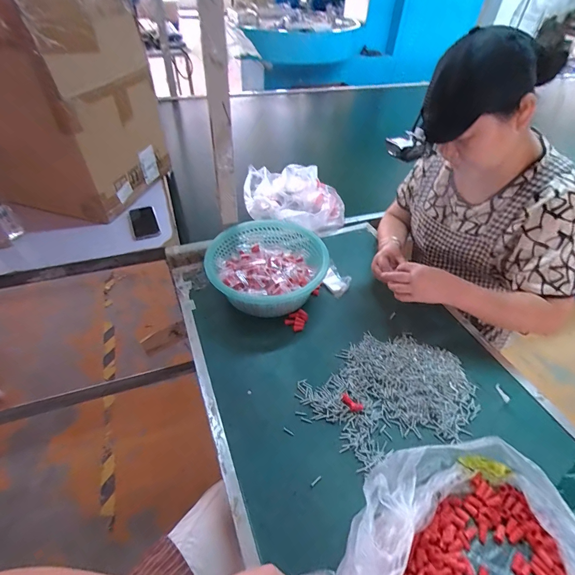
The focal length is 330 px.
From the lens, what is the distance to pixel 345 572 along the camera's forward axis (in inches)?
16.08

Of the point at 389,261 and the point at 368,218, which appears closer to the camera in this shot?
the point at 389,261

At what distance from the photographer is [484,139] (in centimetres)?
61.1

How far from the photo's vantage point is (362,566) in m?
0.379

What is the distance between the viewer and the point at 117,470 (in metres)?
1.193

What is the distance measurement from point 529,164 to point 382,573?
0.743 metres

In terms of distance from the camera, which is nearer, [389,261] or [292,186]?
[389,261]

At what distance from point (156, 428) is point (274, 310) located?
894 mm

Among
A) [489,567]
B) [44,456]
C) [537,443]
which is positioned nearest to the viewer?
[489,567]

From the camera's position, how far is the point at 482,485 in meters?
0.507

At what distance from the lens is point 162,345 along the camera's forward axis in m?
1.401

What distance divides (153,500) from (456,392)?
1072mm

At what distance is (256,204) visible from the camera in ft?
3.173

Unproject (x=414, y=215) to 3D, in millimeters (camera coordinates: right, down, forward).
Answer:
(341, -192, 878)

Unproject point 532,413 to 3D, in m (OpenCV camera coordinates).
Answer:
(0.455, 0.234, 0.608)

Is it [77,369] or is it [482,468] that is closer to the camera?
[482,468]

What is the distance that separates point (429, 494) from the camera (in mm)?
458

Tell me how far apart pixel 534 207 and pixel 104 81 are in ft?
3.326

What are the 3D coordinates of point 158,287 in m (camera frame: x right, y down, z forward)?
(-0.771, 0.002, 1.952)

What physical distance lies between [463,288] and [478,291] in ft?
0.108

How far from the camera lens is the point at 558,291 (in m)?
0.635

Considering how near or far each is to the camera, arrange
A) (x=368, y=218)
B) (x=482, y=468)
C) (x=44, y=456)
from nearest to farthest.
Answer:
1. (x=482, y=468)
2. (x=368, y=218)
3. (x=44, y=456)

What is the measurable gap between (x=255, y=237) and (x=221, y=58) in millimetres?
380
